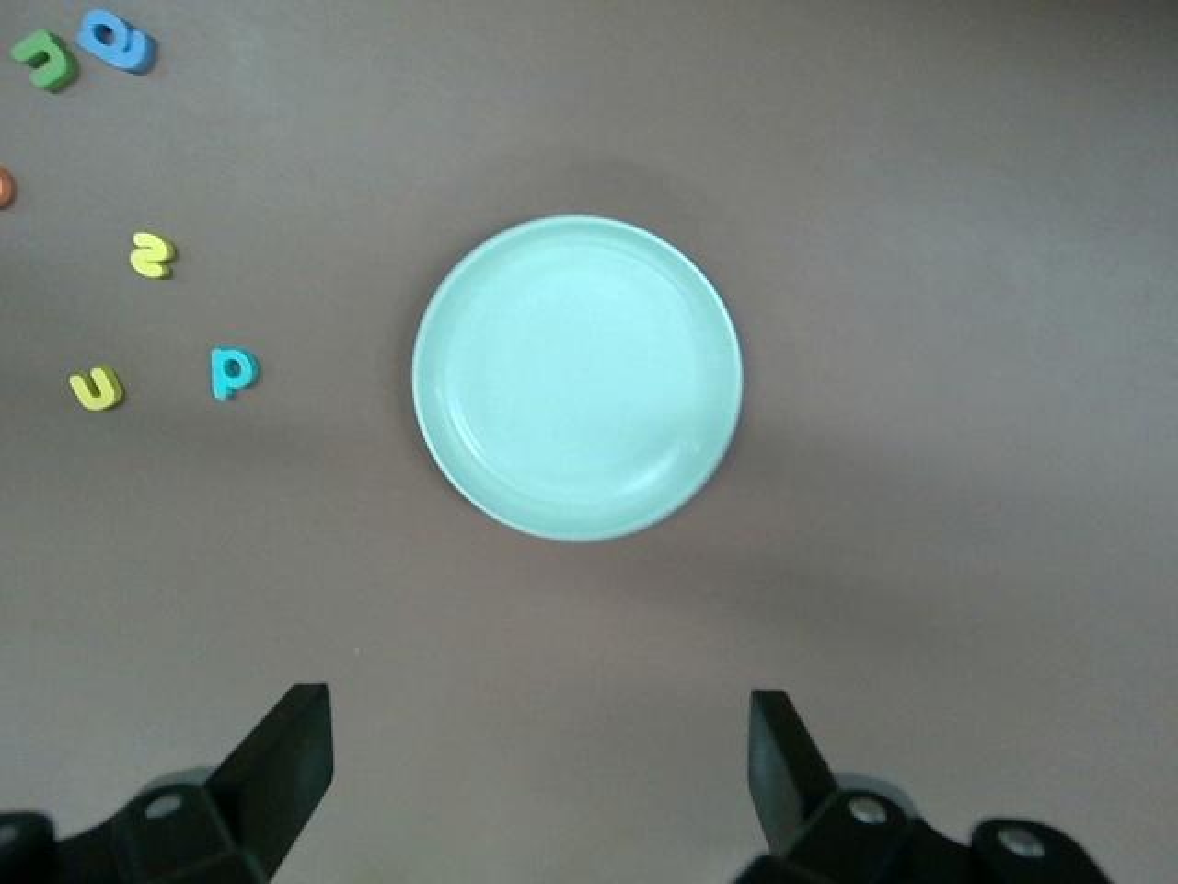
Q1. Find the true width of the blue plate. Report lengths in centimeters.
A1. 19.8 cm.

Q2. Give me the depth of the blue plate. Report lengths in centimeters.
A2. 44.7 cm.

